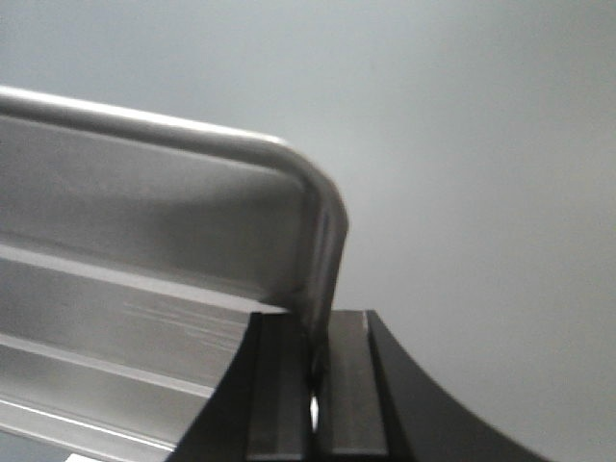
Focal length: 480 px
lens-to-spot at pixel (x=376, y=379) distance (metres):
0.09
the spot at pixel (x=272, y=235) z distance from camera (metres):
0.12
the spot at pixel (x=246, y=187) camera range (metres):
0.11
